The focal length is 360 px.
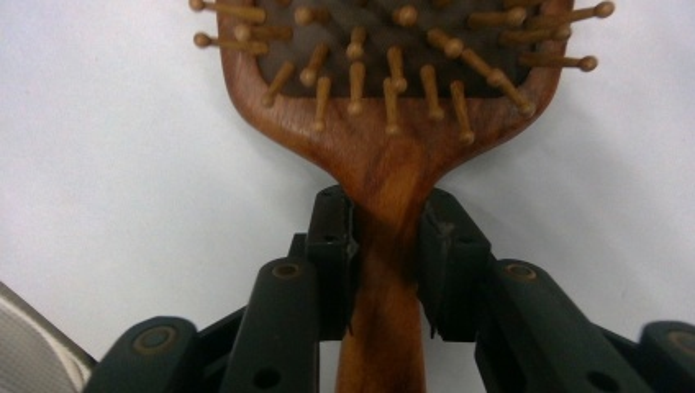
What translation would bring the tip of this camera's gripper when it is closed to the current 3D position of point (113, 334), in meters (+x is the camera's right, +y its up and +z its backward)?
(-0.084, -0.036, -0.001)

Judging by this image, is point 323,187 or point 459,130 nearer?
point 459,130

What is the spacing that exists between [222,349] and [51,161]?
0.267ft

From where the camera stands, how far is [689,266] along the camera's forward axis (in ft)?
0.360

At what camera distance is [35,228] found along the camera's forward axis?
106 mm

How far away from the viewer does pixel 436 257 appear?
0.239ft

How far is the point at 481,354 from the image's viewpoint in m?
0.070

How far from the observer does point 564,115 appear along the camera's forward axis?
0.328 feet

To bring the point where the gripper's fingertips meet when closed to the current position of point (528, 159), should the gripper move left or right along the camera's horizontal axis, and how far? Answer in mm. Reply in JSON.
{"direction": "right", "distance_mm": 44}

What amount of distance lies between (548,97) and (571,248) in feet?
0.185

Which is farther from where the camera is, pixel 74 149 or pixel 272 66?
pixel 74 149

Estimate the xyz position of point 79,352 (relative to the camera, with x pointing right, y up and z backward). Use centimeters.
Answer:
(-8.7, -5.1, -11.6)

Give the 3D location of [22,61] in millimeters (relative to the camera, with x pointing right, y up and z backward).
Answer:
(-88, 37, -96)

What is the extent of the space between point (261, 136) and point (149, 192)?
0.037 m

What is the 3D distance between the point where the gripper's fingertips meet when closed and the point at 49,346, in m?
0.113

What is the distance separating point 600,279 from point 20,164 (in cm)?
17.7

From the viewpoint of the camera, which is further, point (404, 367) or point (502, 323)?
point (404, 367)

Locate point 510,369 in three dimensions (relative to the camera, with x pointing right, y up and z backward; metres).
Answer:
(0.028, -0.029, -0.059)

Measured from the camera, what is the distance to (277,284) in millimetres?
64

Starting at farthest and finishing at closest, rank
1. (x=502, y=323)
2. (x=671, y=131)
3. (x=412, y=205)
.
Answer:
1. (x=671, y=131)
2. (x=412, y=205)
3. (x=502, y=323)

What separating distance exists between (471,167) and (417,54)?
0.045 meters

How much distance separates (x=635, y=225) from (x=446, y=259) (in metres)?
0.078

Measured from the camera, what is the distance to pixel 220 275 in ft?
0.359

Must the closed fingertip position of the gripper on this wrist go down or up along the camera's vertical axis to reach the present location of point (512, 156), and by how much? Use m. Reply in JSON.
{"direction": "up", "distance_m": 0.020}

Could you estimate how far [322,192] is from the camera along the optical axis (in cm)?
9.2

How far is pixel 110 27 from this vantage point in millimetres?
94

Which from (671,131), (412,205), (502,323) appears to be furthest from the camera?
(671,131)
